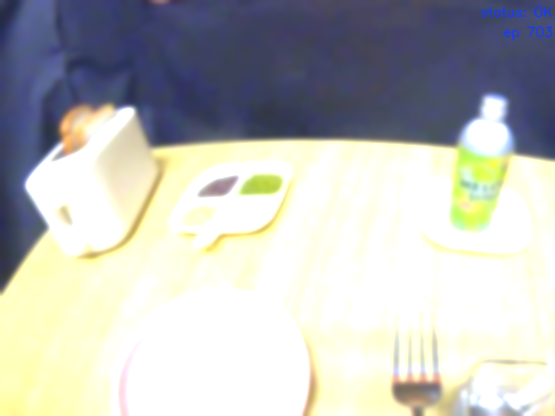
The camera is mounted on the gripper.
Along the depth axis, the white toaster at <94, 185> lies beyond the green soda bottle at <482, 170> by 0.133 m.
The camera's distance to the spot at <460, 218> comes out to 0.432 m.
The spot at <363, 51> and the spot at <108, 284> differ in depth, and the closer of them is the spot at <108, 284>.
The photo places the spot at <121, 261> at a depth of 0.539 m.
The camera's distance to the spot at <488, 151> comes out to 0.358 m.
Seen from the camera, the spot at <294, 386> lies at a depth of 0.317 m.
